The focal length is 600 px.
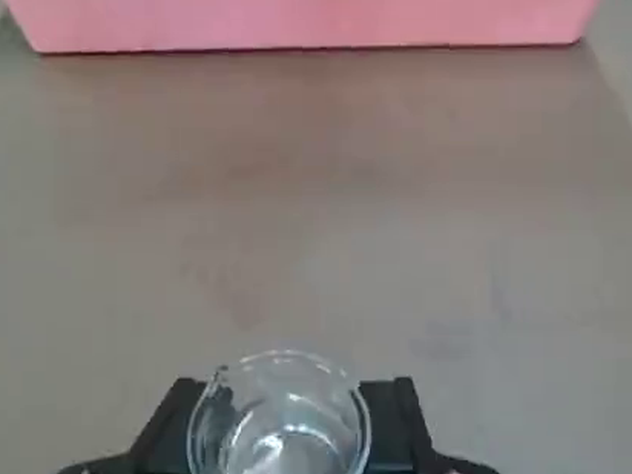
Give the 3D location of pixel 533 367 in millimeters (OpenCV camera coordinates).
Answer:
(71, 43, 194)

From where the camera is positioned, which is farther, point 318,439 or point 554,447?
point 554,447

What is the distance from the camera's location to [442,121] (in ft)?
0.90

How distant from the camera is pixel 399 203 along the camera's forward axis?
0.799 ft

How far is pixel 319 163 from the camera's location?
26.1 cm

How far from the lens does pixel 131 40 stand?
1.029 ft

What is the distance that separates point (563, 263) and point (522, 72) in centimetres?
12.2

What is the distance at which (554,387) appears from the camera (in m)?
0.19

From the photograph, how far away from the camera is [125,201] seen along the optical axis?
25.1 cm

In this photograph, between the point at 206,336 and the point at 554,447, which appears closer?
the point at 554,447

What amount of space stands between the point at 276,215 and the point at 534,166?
0.372 feet

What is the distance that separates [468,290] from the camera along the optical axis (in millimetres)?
214

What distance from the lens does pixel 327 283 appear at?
0.22 m

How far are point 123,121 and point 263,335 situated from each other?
140mm

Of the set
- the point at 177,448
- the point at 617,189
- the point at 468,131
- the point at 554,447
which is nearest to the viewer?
the point at 177,448

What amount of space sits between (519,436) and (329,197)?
0.385 ft

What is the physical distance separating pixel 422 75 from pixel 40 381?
220 millimetres

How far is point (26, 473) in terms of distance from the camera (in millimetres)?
180

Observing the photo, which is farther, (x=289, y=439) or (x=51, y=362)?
(x=51, y=362)

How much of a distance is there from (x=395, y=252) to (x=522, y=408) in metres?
0.07

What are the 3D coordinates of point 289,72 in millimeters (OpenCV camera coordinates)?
(-14, -85, 306)

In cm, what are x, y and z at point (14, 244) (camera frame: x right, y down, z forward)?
(-12.0, 0.3, 23.9)

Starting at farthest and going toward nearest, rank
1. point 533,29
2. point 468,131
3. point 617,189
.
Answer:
point 533,29
point 468,131
point 617,189
